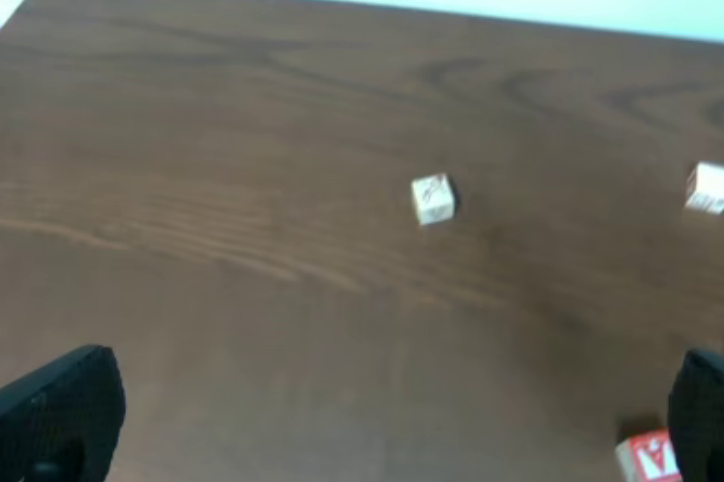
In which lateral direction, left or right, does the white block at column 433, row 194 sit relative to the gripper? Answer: right
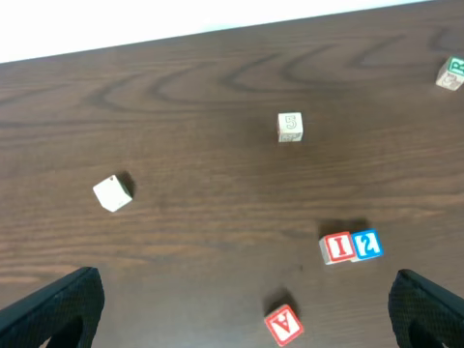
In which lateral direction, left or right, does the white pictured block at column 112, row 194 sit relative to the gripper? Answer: left
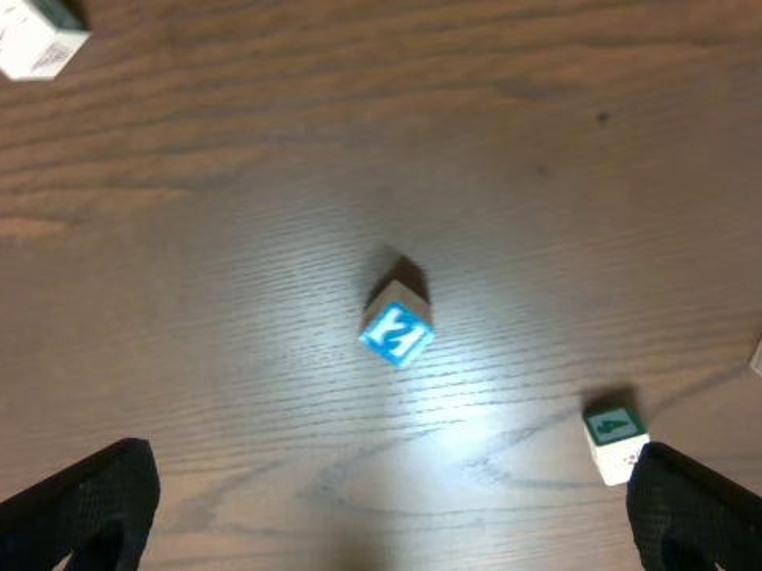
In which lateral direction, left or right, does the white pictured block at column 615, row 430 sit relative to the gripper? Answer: right
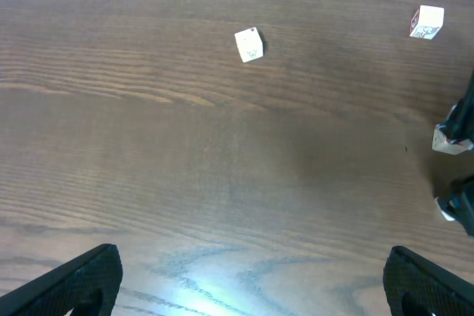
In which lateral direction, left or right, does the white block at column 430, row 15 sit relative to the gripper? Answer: right
